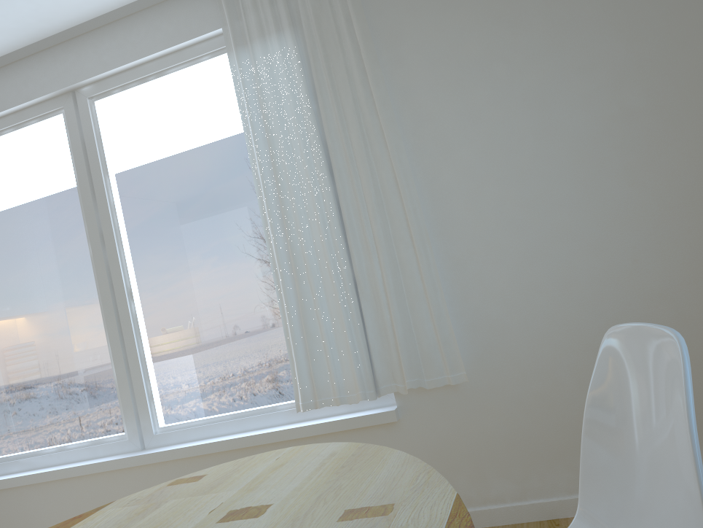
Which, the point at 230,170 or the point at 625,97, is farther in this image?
the point at 230,170

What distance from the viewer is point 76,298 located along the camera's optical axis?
3.45 metres

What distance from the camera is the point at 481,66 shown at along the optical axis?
272cm

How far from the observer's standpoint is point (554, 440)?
8.81ft

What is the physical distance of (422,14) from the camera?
2786 millimetres

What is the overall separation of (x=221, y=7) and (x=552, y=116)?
1637 mm

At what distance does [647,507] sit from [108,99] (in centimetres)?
312

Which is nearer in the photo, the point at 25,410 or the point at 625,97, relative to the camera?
the point at 625,97

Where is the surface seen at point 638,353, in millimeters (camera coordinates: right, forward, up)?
(543, 1238, -168)

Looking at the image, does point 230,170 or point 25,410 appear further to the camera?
point 25,410

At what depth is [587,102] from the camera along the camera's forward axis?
2.61m

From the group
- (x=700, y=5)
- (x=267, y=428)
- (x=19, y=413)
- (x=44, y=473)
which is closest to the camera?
(x=700, y=5)

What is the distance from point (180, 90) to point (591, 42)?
1.97 meters

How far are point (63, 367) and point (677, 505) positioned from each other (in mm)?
3164

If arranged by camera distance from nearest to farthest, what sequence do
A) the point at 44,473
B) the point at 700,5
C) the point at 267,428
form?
the point at 700,5
the point at 267,428
the point at 44,473

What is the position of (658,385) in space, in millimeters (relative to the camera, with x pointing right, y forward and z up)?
(552, 1179, -217)

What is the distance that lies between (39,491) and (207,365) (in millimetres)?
1157

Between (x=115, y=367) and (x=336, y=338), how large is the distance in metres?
1.29

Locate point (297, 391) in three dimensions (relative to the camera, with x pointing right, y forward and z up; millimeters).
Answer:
(-244, 2945, -572)

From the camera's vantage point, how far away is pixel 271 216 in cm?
293

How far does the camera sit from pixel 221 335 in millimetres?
3207

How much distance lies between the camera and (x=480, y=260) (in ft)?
9.01

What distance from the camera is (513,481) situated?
2736 millimetres
